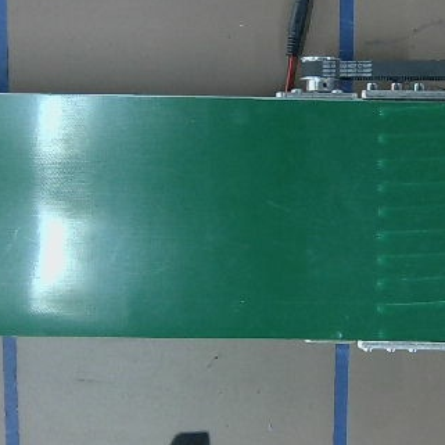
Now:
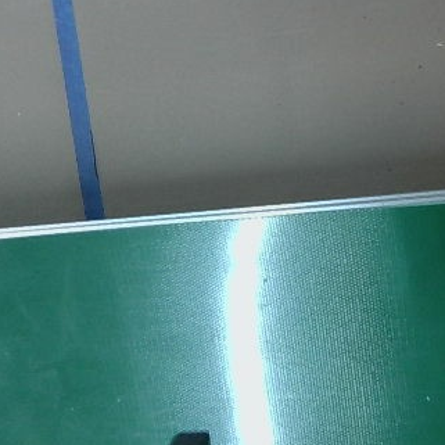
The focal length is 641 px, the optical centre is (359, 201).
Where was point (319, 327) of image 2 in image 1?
[149, 163]
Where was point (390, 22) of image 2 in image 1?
[213, 8]
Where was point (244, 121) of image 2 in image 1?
[115, 54]
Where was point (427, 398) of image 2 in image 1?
[206, 206]
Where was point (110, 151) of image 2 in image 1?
[19, 62]
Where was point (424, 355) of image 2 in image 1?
[206, 182]
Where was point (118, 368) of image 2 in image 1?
[20, 181]
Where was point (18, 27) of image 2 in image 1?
out of view
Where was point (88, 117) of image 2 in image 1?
[6, 38]
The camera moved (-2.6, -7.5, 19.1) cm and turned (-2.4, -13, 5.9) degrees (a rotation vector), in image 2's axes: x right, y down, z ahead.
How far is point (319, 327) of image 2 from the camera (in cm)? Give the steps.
In image 1: (149, 163)
Lens distortion: small
With the camera's turn undone = (149, 163) rotated by (2.4, 13, -5.9) degrees = (297, 152)
Disparity in y = 152 - 327 = -175 px
Pixels from centre = 152 - 201 = -49 px
Depth = (focal length × move down - pixels from centre × move ahead) / disparity = (641 × (-7.5) - (-49) × 19.1) / (-175) = (-4807.5 - (-935.9)) / (-175) = -3871.6 / (-175) = 22.1 cm
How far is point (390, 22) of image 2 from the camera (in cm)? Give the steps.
In image 1: (213, 8)
Lens distortion: small
With the camera's turn undone = (213, 8) rotated by (2.4, 13, -5.9) degrees = (340, -7)
Disparity in x = 340 - 390 = -50 px
Pixels from centre = 340 - 359 = -19 px
Depth = (focal length × move right - pixels from centre × move ahead) / disparity = (641 × (-2.6) - (-19) × 19.1) / (-50) = (-1666.6 - (-362.9)) / (-50) = -1303.7 / (-50) = 26.1 cm
